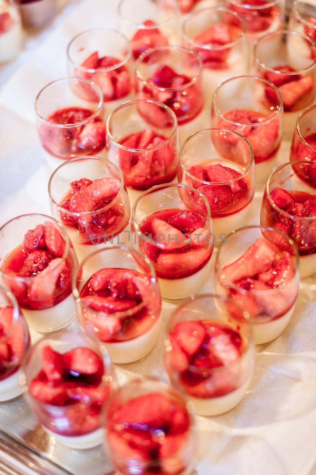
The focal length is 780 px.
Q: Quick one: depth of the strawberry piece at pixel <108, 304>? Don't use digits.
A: twenty-one inches
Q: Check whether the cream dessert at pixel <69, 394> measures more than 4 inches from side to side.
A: no
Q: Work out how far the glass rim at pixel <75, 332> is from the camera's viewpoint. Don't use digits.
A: twenty-one inches
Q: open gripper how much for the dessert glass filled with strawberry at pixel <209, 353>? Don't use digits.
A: two inches
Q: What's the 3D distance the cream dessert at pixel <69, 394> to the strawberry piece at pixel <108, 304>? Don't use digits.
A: three inches
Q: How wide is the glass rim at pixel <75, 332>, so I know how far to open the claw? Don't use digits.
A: two inches
